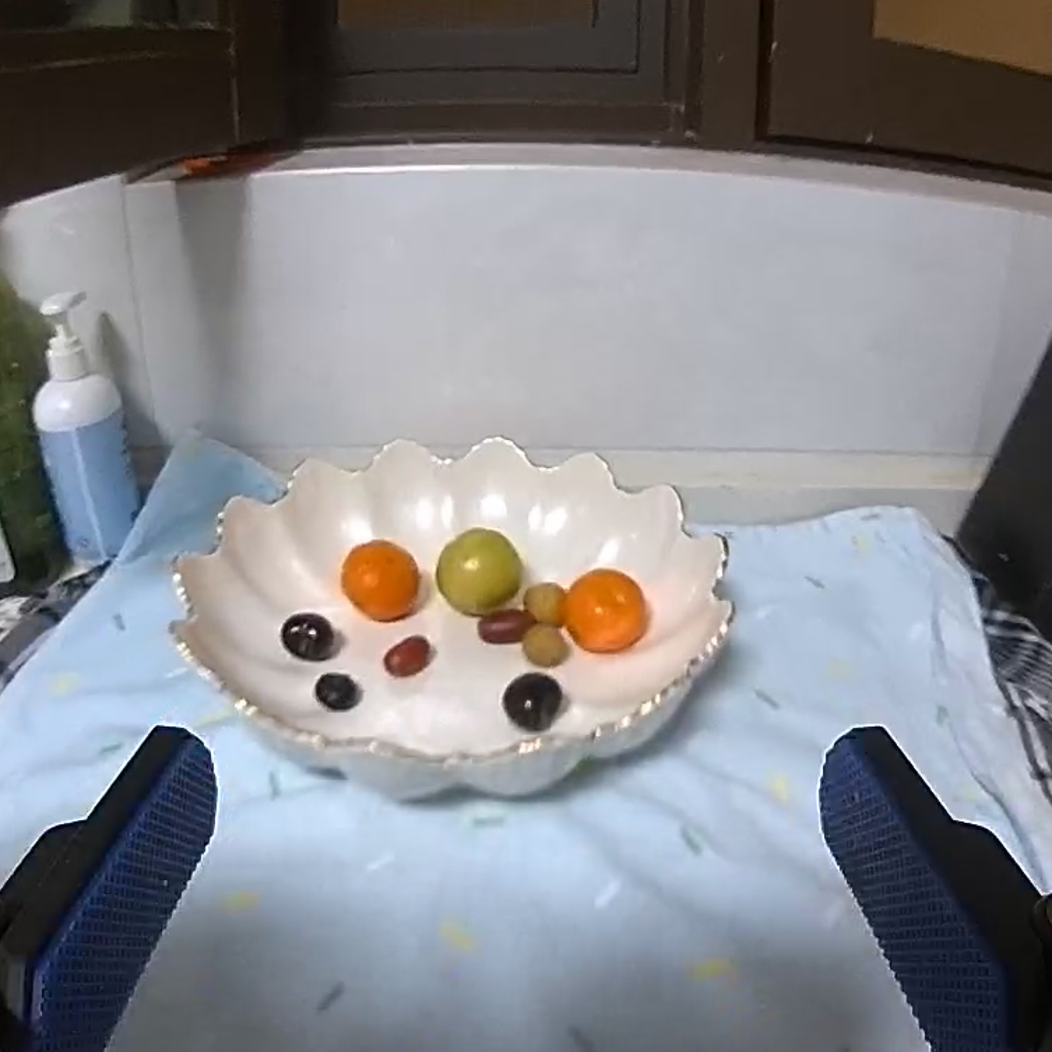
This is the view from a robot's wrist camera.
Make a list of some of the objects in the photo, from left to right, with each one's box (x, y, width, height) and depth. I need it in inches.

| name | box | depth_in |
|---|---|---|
| white pump bottle | [34, 292, 104, 277] | 19.3 |
| white scalloped bowl | [172, 439, 560, 360] | 16.6 |
| orange fruit | [339, 539, 82, 83] | 18.7 |
| green fruit | [434, 527, 89, 89] | 18.8 |
| green fruit | [521, 624, 49, 45] | 17.7 |
| orange fruit | [564, 567, 86, 87] | 17.7 |

